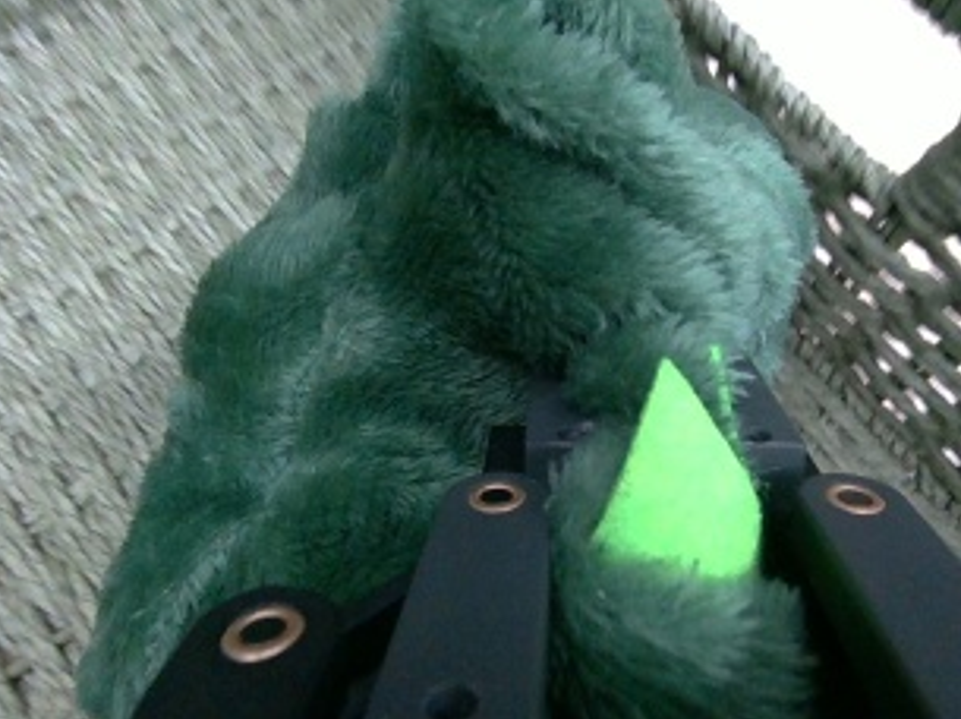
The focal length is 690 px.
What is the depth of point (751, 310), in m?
0.097
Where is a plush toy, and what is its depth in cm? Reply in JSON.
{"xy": [521, 266], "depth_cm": 9.1}
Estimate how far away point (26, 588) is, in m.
0.156
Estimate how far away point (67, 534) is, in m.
0.160
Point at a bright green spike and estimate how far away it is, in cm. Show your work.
Position in the image: (679, 480)
Edges: (632, 451), (759, 500)
Size in pixels = sqrt((759 - 632)^2 + (500 - 451)^2) = 136 px
Actual size ≈ 1.6 cm
Depth = focal length * actual size / size in pixels = 690 * 1.6 / 136 = 8.1 cm
